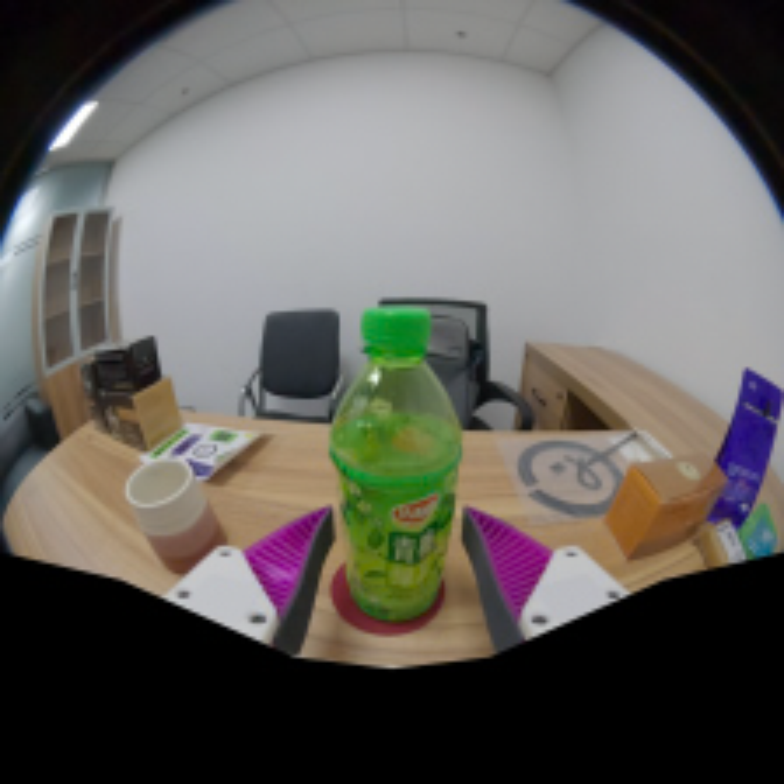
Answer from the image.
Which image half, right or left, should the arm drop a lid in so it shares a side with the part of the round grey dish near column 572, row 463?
right
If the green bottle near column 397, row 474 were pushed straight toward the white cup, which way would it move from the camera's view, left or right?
left
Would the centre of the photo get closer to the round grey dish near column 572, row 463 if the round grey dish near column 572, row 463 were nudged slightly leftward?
yes
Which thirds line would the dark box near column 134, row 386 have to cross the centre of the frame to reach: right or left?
right
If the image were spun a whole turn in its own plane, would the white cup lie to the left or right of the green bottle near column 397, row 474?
left
